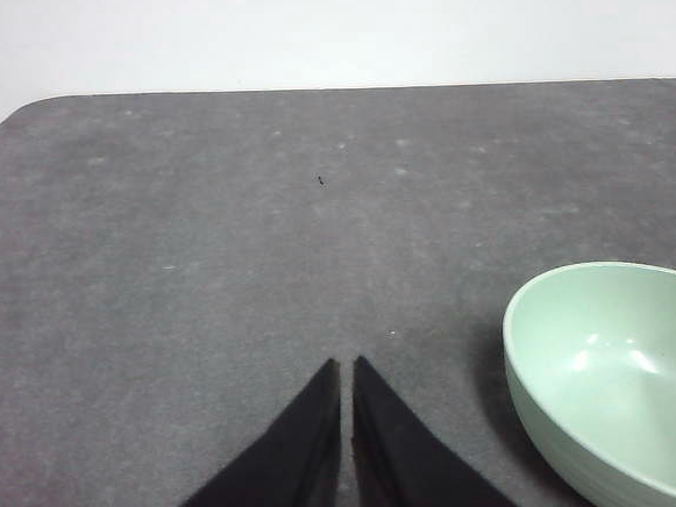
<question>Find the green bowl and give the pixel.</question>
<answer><618, 376></answer>
